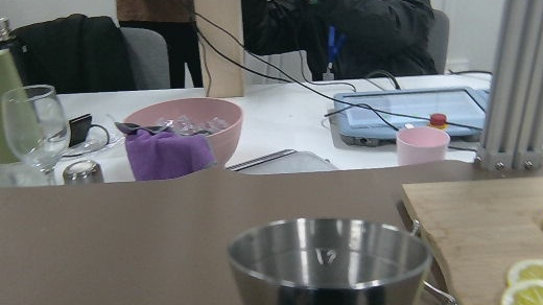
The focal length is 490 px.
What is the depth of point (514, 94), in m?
0.525
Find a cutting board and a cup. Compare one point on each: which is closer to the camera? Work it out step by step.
Cutting board: at (482, 227), depth ~ 44.3 cm
Cup: at (420, 144), depth ~ 75.5 cm
Comparison: 44.3 < 75.5
Answer: cutting board
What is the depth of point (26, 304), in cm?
40.5
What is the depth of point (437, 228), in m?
0.445
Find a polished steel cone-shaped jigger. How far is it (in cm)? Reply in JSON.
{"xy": [329, 287], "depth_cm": 9.4}
